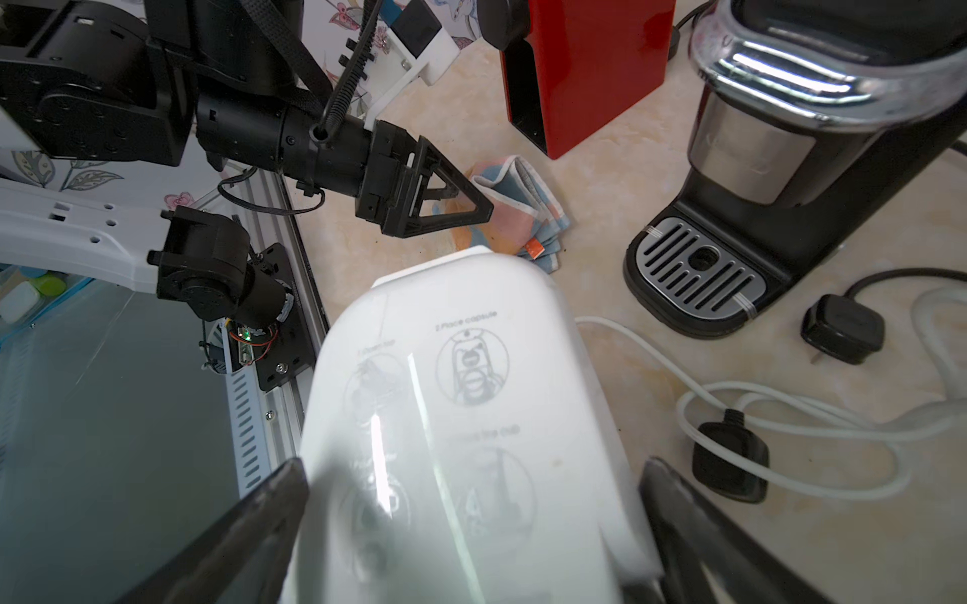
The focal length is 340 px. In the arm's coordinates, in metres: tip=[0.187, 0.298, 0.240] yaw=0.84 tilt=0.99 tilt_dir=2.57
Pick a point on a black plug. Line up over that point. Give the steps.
Black plug: at (723, 476)
Where the gripper would land: (474, 482)
Offset right in the picture ≈ 0.132 m
Offset up in the picture ≈ 0.007 m
Picture right, in the arm's axes = (cos(yaw), sin(yaw)) = (cos(0.84), sin(0.84)) = (0.667, 0.745)
Picture up, in the arm's axes = (-sin(yaw), cos(yaw)) = (-0.745, 0.667)
Move = offset right × picture right + offset up × picture up = 0.132 × (0.667, 0.745) + 0.007 × (-0.745, 0.667) = (0.083, 0.103) m
Goal = tip + move = (0.187, 0.298) + (0.083, 0.103) = (0.270, 0.401) m
Length of the move = √(0.083² + 0.103²) = 0.132 m
Already lined up (within 0.02 m)? 0.132 ≥ 0.02, so no
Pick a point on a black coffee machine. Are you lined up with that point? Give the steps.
Black coffee machine: at (834, 105)
Where the gripper would land: (474, 482)
Offset right in the picture ≈ 0.136 m
Offset up in the picture ≈ 0.114 m
Picture right, in the arm's axes = (cos(yaw), sin(yaw)) = (cos(0.84), sin(0.84)) = (0.667, 0.745)
Picture up, in the arm's axes = (-sin(yaw), cos(yaw)) = (-0.745, 0.667)
Move = offset right × picture right + offset up × picture up = 0.136 × (0.667, 0.745) + 0.114 × (-0.745, 0.667) = (0.006, 0.177) m
Goal = tip + move = (0.187, 0.298) + (0.006, 0.177) = (0.193, 0.475) m
Length of the move = √(0.006² + 0.177²) = 0.177 m
Lined up (within 0.02 m)? 0.177 ≥ 0.02, so no
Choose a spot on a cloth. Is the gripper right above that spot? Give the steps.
Cloth: at (525, 227)
Where the gripper would land: (474, 482)
Offset right in the picture ≈ 0.010 m
Offset up in the picture ≈ 0.223 m
Picture right, in the arm's axes = (cos(yaw), sin(yaw)) = (cos(0.84), sin(0.84)) = (0.667, 0.745)
Picture up, in the arm's axes = (-sin(yaw), cos(yaw)) = (-0.745, 0.667)
Move = offset right × picture right + offset up × picture up = 0.010 × (0.667, 0.745) + 0.223 × (-0.745, 0.667) = (-0.159, 0.156) m
Goal = tip + move = (0.187, 0.298) + (-0.159, 0.156) = (0.028, 0.454) m
Length of the move = √((-0.159)² + 0.156²) = 0.223 m
Lined up (within 0.02 m)? 0.223 ≥ 0.02, so no
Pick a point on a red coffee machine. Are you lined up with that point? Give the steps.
Red coffee machine: at (582, 51)
Where the gripper would land: (474, 482)
Offset right in the picture ≈ 0.088 m
Offset up in the picture ≈ 0.373 m
Picture right, in the arm's axes = (cos(yaw), sin(yaw)) = (cos(0.84), sin(0.84)) = (0.667, 0.745)
Picture up, in the arm's axes = (-sin(yaw), cos(yaw)) = (-0.745, 0.667)
Move = offset right × picture right + offset up × picture up = 0.088 × (0.667, 0.745) + 0.373 × (-0.745, 0.667) = (-0.219, 0.314) m
Goal = tip + move = (0.187, 0.298) + (-0.219, 0.314) = (-0.032, 0.612) m
Length of the move = √((-0.219)² + 0.314²) = 0.383 m
Lined up (within 0.02 m)? 0.383 ≥ 0.02, so no
